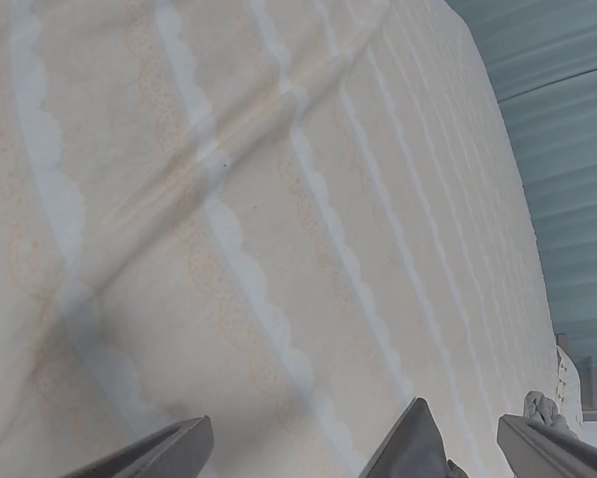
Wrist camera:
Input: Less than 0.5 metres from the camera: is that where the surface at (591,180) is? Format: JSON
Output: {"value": false}
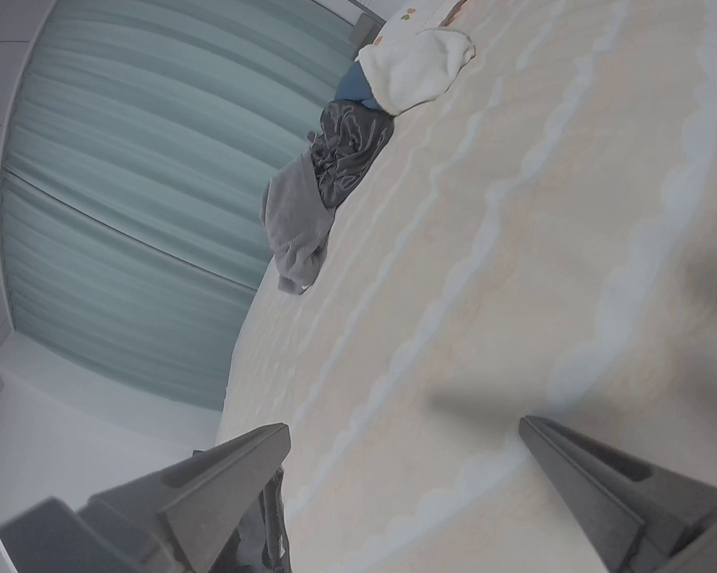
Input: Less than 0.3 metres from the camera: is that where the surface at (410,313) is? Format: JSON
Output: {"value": true}
